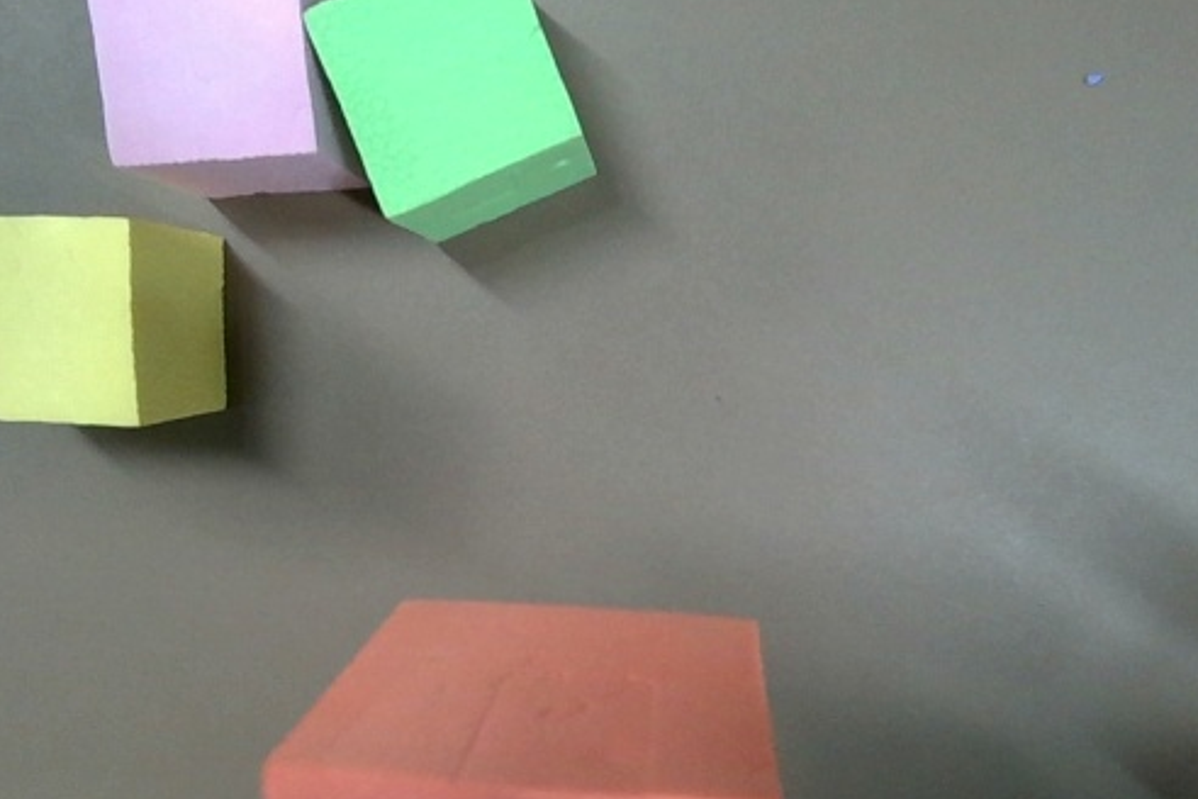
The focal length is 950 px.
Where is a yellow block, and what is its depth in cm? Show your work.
Position in the image: (64, 320)
Endpoints: (68, 422), (72, 217)
Span in the image = sqrt((72 - 68)**2 + (422 - 217)**2) = 205 px
True span ~ 5.9 cm
Distance from the camera = focal length * true span / span in the image = 950 * 5.9 / 205 = 27.3 cm
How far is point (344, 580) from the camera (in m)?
0.35
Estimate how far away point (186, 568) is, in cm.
34.8
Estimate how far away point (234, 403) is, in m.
0.34
